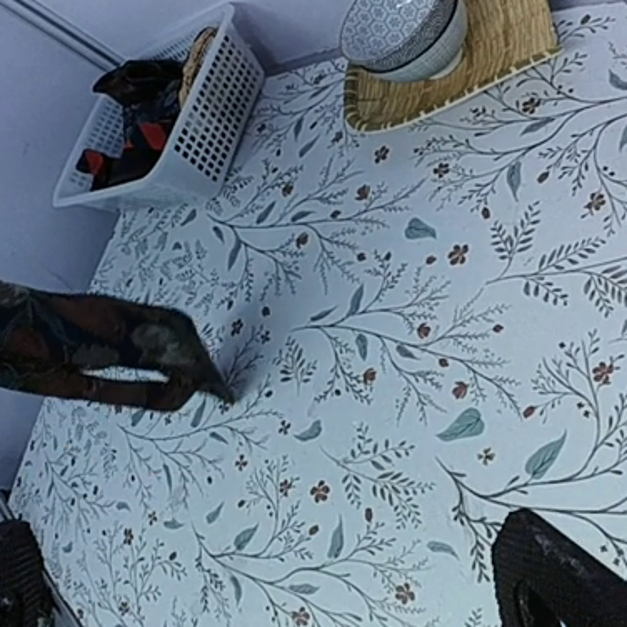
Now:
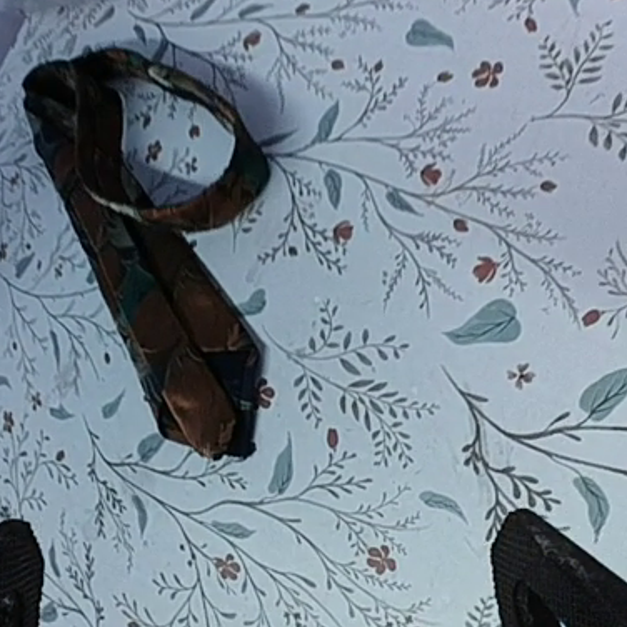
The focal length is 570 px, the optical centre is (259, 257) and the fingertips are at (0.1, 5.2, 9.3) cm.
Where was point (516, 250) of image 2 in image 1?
[479, 374]
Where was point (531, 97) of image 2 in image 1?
[486, 267]
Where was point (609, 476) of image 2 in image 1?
[549, 515]
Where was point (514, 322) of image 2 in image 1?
[479, 422]
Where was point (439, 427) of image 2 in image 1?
[436, 497]
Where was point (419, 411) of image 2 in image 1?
[423, 488]
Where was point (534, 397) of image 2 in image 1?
[495, 469]
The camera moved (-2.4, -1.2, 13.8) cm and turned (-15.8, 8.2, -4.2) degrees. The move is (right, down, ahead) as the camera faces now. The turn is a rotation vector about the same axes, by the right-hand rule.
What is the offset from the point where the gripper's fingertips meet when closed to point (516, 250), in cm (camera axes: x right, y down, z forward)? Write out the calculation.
In image 1: (479, 374)
Lens distortion: significant, but it mostly cancels in the depth
With the camera's turn undone = (479, 374) rotated by (15.8, -8.2, 4.2) degrees = (383, 225)
Parallax in x = 383 − 516 = -133 px
Pixels from centre = 383 − 259 = 124 px
Depth = (focal length × move right − pixels from centre × move ahead) / parallax = (570 × (-2.4) − 124 × 13.8) / (-133) = (-1368 − 1711.2) / (-133) = -3079.2 / (-133) = 23.2 cm
Right of the camera ≈ 11.2 cm
Down from the camera ≈ -0.3 cm
From the fingertips = (right, down, depth) − fingertips = (11.2, -0.3, 23.2) − (0.1, 5.2, 9.3) = (11.1, -5.5, 13.9) cm
Between the fingers? no
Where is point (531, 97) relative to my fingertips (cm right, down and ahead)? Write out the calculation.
In image 1: (486, 267)
Lens distortion: too large to triangulate
Depth by eye ≈ 24.3 cm
Right of the camera ≈ 12.9 cm
Down from the camera ≈ -7.6 cm
From the fingertips = (right, down, depth) − fingertips = (12.9, -7.6, 24.3) − (0.1, 5.2, 9.3) = (12.8, -12.8, 15.0) cm
Between the fingers? no
